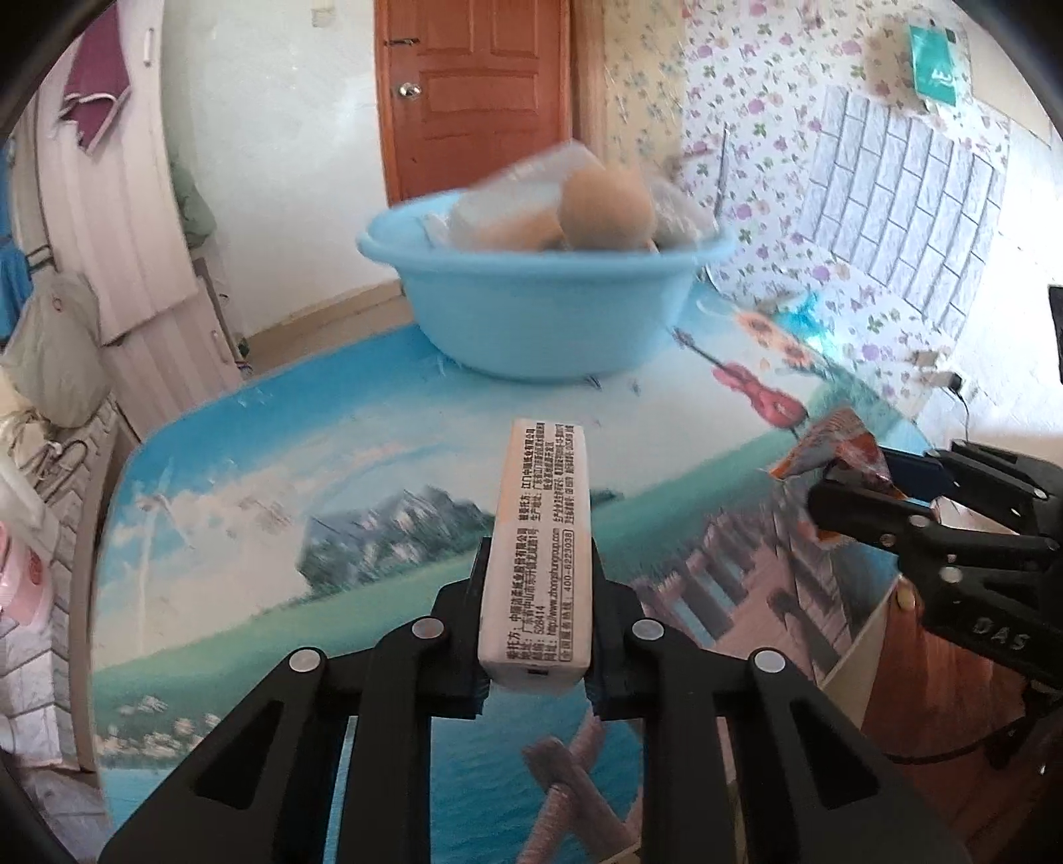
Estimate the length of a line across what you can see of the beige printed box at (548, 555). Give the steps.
Real size ≈ 1.9 cm
Edge pixels: (490, 553), (591, 557)
Apparent size = √((591 − 490)² + (557 − 553)²) = 101 px
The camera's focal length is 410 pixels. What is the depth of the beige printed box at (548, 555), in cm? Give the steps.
Distance from the camera = focal length × real size / apparent size = 410 × 1.9 / 101 = 7.7 cm
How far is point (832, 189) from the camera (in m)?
0.81
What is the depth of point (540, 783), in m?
0.10
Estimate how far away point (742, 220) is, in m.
1.14
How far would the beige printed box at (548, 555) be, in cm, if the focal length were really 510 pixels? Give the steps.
Distance from the camera = focal length × real size / apparent size = 510 × 1.9 / 101 = 9.6 cm
